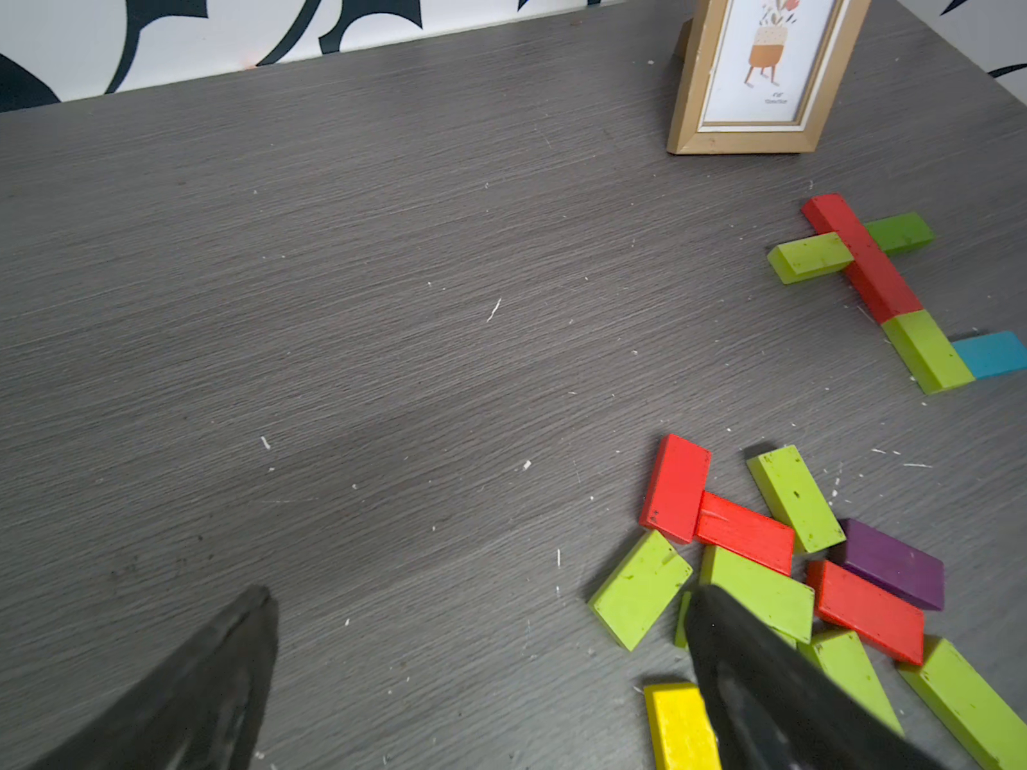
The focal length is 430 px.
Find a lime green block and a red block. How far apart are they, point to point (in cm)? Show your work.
Lime green block: pixel (649, 575), depth ≈ 25.3 cm
Red block: pixel (855, 605), depth ≈ 25.0 cm
Offset in the image plane ≈ 11.9 cm
Depth offset = 25.3 - 25.0 = 0.3 cm
Straight-line distance = √(offset in the image plane² + depth offset²) = √(11.9² + 0.3²) = 11.9 cm
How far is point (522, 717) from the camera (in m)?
0.235
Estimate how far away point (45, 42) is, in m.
0.399
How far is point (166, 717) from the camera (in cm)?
6.5
